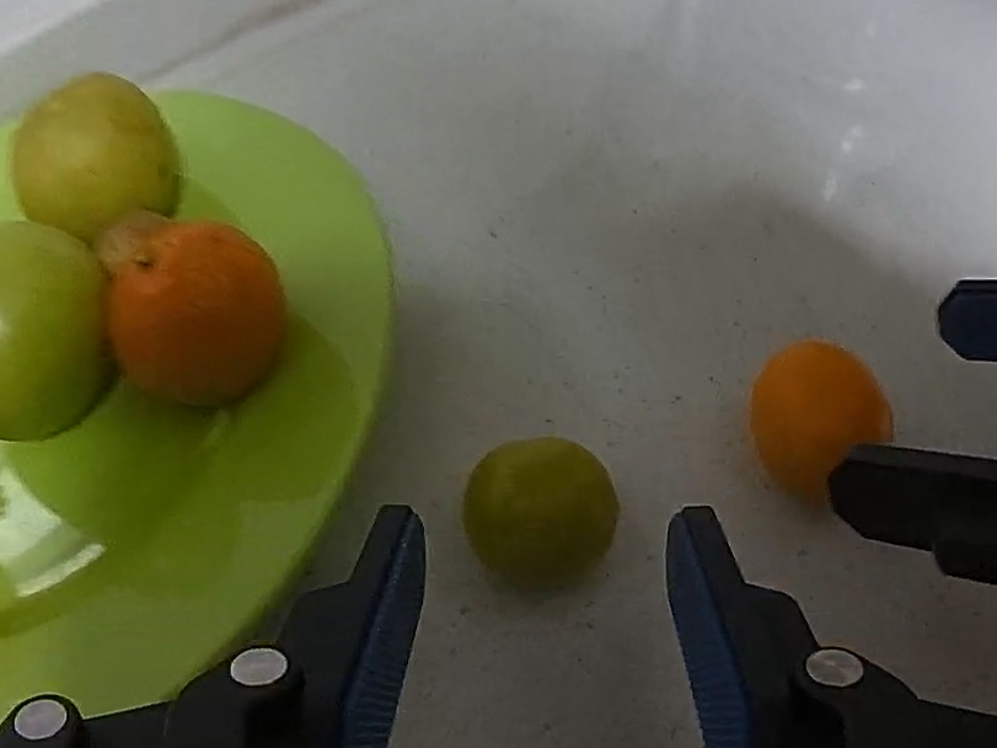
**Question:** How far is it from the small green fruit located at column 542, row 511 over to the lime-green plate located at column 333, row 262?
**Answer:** About 3.3 in, straight-line.

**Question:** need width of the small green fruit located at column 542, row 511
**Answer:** I'd estimate 1.2 in.

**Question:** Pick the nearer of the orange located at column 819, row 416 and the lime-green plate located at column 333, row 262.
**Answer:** The orange, I think.

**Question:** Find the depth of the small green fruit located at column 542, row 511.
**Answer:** I'd estimate 5.3 in.

